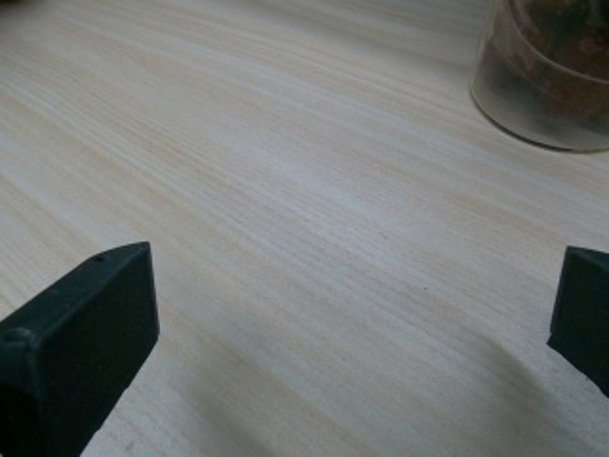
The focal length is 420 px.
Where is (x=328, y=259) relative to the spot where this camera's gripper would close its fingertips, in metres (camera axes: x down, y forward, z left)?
(0.003, 0.012, 0.005)

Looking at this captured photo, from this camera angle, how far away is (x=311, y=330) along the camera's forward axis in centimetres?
11.2

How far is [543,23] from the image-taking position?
0.385 feet

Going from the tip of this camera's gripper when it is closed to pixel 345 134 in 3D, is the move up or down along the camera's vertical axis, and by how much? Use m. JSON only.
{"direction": "up", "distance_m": 0.041}

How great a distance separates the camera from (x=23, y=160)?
160mm

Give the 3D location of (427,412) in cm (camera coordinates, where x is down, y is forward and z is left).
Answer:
(4.4, 9.8, -2.9)

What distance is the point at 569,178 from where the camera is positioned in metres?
0.134

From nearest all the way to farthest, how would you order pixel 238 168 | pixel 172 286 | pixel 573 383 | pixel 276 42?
pixel 573 383
pixel 172 286
pixel 238 168
pixel 276 42

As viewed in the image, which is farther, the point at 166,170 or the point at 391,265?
the point at 166,170

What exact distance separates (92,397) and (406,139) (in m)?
0.125

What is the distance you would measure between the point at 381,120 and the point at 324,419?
106 millimetres

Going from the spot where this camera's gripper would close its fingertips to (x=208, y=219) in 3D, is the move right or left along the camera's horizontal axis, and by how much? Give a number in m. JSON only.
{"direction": "left", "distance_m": 0.043}

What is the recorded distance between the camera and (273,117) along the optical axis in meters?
0.162

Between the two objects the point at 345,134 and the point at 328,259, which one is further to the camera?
the point at 345,134

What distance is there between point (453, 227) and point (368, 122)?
5.4 cm

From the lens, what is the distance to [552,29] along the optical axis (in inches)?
4.57

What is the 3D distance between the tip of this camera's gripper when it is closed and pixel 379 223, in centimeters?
2.3

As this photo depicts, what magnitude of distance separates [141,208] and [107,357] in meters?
0.084

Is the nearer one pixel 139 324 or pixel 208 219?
pixel 139 324

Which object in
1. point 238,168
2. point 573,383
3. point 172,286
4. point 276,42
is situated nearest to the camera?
point 573,383

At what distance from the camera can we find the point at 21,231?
0.140 metres

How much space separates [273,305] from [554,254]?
0.273 feet

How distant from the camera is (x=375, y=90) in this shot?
0.166m

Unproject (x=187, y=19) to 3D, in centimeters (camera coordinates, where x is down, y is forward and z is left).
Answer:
(-10.5, 20.8, 5.9)

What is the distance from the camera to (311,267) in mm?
123

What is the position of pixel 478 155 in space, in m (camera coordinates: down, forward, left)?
(-0.026, 0.142, -0.061)

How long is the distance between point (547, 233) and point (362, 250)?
0.056 metres
